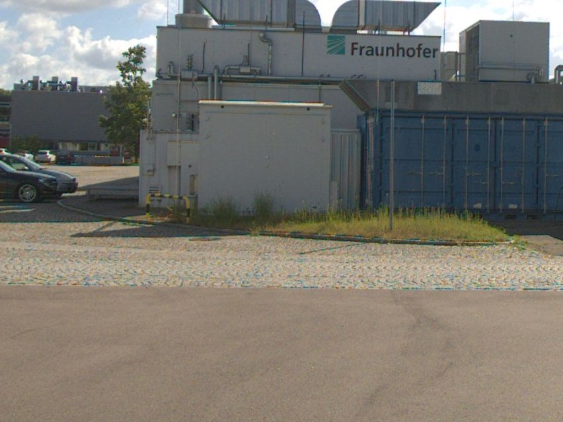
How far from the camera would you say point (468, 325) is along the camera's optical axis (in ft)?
32.4

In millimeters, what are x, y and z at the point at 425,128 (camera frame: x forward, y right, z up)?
(25965, 3530, 1925)

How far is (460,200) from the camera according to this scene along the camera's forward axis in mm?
26062

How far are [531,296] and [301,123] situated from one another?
13.5 metres

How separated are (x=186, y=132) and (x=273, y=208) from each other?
17.2 ft

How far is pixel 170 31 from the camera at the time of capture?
32015 mm

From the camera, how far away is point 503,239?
68.5 feet

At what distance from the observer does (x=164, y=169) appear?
29477 mm

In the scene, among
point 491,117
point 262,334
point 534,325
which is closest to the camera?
point 262,334

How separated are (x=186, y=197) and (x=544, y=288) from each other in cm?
1708

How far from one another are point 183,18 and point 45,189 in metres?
6.97

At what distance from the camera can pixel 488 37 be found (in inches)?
1253

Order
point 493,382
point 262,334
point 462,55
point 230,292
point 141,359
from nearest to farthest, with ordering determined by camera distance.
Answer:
1. point 493,382
2. point 141,359
3. point 262,334
4. point 230,292
5. point 462,55

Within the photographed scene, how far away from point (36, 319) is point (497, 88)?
1800 centimetres

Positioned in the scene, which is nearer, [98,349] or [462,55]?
[98,349]

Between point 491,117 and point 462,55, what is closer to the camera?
point 491,117

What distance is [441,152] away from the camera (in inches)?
1024

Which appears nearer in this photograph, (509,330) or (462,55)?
(509,330)

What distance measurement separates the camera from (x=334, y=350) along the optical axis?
8.50 metres

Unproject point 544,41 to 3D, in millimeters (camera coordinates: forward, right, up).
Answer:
(31836, 8011, 4915)

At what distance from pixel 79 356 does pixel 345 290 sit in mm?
4882

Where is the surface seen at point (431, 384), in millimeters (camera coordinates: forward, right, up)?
(7038, 985, -1086)

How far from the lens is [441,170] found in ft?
85.4
